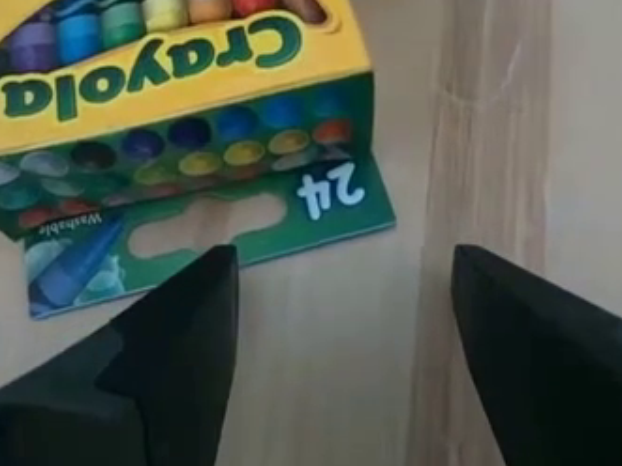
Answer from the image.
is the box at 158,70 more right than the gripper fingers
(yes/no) no
